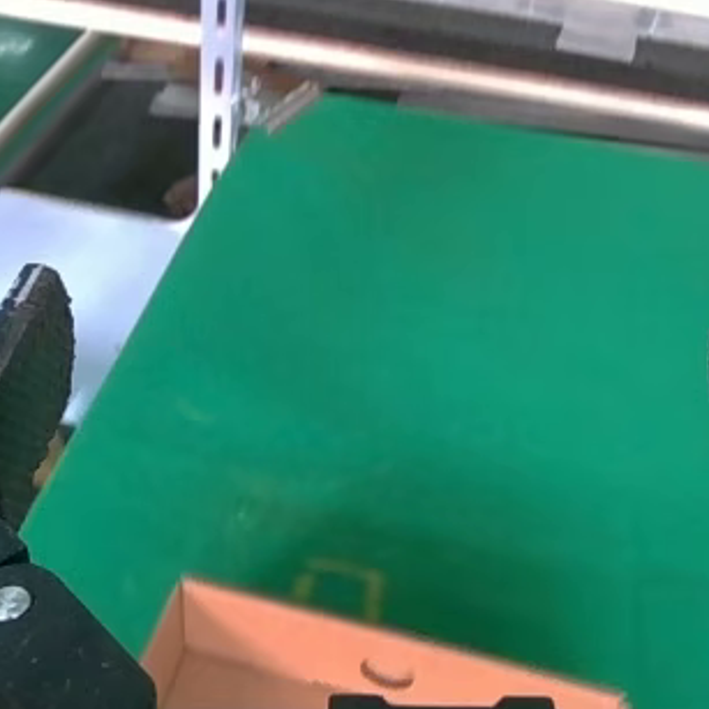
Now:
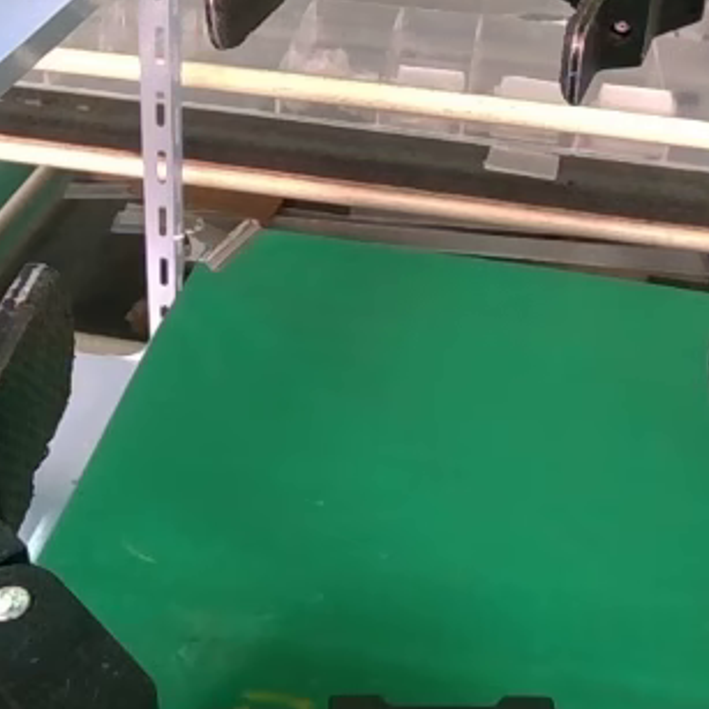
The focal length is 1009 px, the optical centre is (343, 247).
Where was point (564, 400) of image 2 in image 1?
[645, 282]
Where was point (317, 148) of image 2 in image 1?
[376, 19]
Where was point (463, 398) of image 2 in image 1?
[536, 274]
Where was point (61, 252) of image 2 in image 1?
[97, 133]
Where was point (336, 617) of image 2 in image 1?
[402, 490]
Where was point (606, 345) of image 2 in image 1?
[689, 229]
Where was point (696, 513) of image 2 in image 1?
out of view
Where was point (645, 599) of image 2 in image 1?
out of view
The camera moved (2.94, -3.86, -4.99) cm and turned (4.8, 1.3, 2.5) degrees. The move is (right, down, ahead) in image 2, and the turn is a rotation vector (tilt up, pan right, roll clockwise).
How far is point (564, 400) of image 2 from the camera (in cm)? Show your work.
In image 1: (645, 282)
Lens distortion: small
Without the rotation = (645, 282) rotated by (-4.8, -1.3, -2.5) degrees = (625, 354)
Shift in x = 625 − 564 = 61 px
Pixels from centre = 625 − 343 = 282 px
Depth = (focal length × move right − pixels from centre × move ahead) ÷ shift = (1009 × 2.94 − 282 × (-4.99)) ÷ 61 = (2966.46 − (-1407.18)) ÷ 61 = 4373.64 ÷ 61 = 71.7 cm
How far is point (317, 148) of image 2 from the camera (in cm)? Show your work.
In image 1: (376, 19)
Lens distortion: small
Without the rotation = (376, 19) rotated by (-4.8, -1.3, -2.5) degrees = (345, 106)
Shift in y = 106 − 148 = -42 px
Pixels from centre = 106 − 247 = -141 px
Depth = (focal length × move down − pixels from centre × move ahead) ÷ shift = (1009 × (-3.86) − (-141) × (-4.99)) ÷ (-42) = (-3894.74 − 703.59) ÷ (-42) = -4598.33 ÷ (-42) = 109.5 cm
